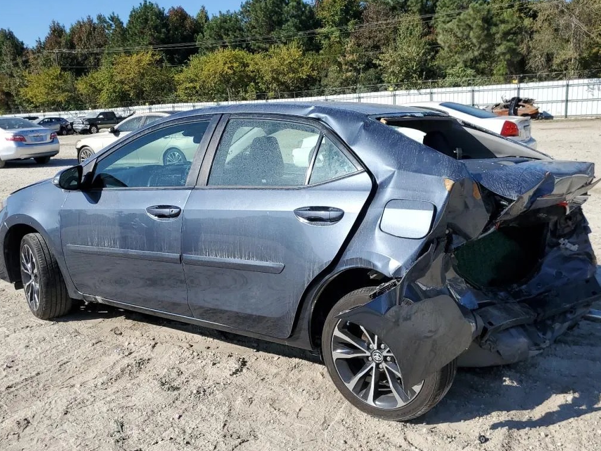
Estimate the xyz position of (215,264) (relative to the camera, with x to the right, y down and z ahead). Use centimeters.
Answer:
(-52, 24, 369)

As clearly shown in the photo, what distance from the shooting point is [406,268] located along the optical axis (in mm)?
2950

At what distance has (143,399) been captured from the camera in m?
3.57

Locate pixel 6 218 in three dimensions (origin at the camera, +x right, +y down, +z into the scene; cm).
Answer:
(-247, -6, 506)

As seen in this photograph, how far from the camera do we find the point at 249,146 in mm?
3815

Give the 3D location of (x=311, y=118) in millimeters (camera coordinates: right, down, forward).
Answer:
(65, -632, 3582)

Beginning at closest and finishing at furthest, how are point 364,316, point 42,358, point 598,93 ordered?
point 364,316, point 42,358, point 598,93

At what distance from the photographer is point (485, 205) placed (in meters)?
3.09

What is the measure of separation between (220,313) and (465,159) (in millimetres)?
1890

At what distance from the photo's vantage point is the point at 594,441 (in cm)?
296

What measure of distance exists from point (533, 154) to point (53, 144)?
17358 mm

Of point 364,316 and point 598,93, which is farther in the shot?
point 598,93

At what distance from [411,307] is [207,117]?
6.56 ft

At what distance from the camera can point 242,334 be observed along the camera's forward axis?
381 cm

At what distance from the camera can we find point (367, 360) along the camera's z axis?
3.23m

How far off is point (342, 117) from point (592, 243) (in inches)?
170

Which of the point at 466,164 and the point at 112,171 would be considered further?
the point at 112,171

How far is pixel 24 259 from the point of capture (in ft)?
16.6

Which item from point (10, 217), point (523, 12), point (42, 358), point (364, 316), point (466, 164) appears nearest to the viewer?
point (364, 316)

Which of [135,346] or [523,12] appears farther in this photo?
[523,12]

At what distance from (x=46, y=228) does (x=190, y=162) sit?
149 centimetres

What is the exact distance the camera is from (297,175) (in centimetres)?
351

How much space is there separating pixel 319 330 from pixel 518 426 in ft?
3.84
